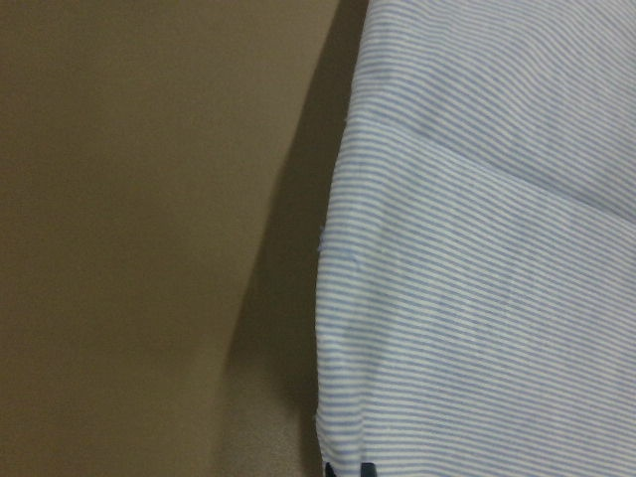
[request] What depth does the camera see point (73, 455) at (metres)?
[reply] 0.150 metres
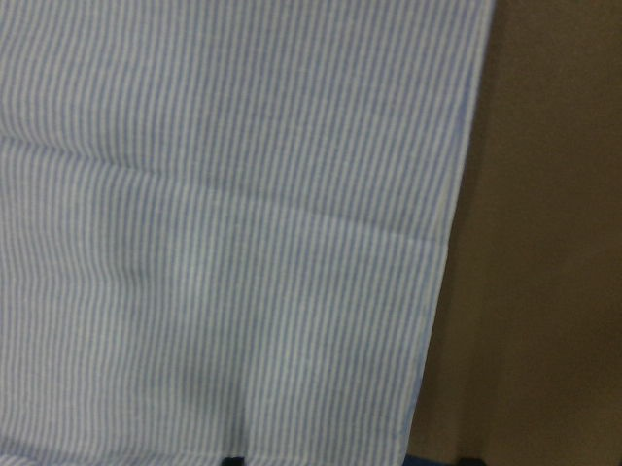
[request] What depth does the camera see point (320, 149) at (metres)?
[reply] 0.130 metres
